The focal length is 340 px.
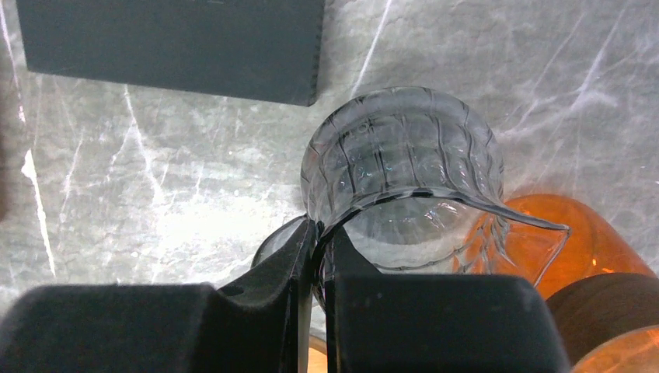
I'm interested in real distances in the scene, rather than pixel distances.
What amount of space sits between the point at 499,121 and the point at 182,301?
7.96 inches

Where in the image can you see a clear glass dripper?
(404, 148)

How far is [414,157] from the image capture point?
13.7cm

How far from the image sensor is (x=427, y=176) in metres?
0.129

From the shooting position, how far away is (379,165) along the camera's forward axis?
0.448 ft

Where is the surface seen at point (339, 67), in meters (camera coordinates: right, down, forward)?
(0.002, -0.067, 0.194)

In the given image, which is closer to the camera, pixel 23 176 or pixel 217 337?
pixel 217 337

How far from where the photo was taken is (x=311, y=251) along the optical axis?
10.6cm

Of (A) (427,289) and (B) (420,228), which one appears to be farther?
(B) (420,228)

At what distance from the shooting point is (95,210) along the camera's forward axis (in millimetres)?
240

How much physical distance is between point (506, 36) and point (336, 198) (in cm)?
13.3

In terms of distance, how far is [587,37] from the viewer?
0.177m

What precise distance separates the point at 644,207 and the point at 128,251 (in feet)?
1.137

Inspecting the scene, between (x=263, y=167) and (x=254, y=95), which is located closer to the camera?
(x=254, y=95)

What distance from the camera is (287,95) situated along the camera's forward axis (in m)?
0.176

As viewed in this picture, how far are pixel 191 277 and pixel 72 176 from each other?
10.8cm

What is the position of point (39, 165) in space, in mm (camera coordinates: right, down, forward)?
(-206, -14, 232)

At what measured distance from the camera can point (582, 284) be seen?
13.9 cm
